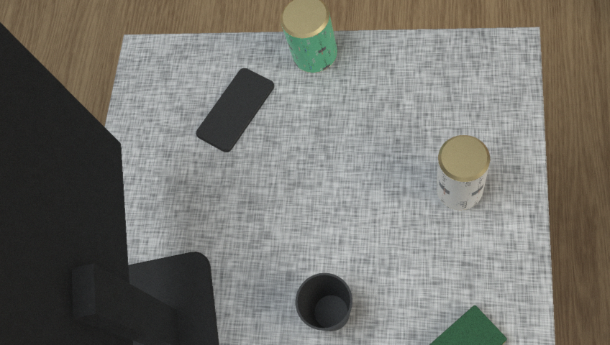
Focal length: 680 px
Input: Who's closer to the camera, the spot at pixel (420, 45) or the can at (462, 172)?
Output: can at (462, 172)
Input: Where along the depth axis is the cup at (324, 302), counting from the camera (inches)? Number only.
Output: 37.6
Input: Depth reading at the phone at (234, 110) (inches)? Number only.
Output: 42.9
Input: Estimate the distance from the camera to the spot at pixel (276, 24). In inches, please. Number only.
Output: 80.6
Input: Seen from the camera, which is farther off, the spot at pixel (0, 233) or the spot at pixel (431, 143)?
Output: spot at pixel (431, 143)
Input: Distance between the can at (462, 172) and the spot at pixel (393, 146) please
In inches, please. Number only.
Output: 7.0
